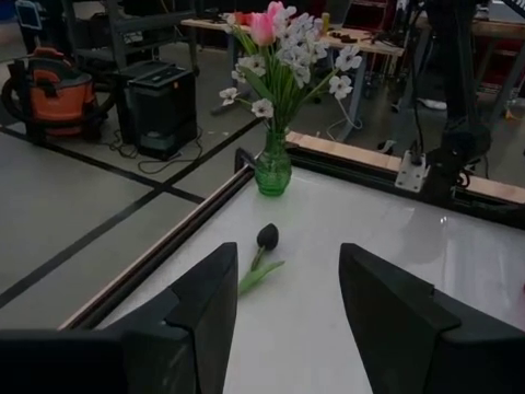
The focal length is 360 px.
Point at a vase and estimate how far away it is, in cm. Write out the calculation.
Location: (273, 165)
Opposite edges: (256, 161), (290, 161)
Size in the image = 290 - 256 = 34 px
Actual size: about 6.6 cm
Depth = focal length * actual size / size in the image = 360 * 6.6 / 34 = 69.9 cm
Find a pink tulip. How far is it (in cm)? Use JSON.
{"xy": [261, 21], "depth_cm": 50.5}
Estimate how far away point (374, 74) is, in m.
3.638
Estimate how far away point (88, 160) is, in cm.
250.2
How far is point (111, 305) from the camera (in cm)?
46.8
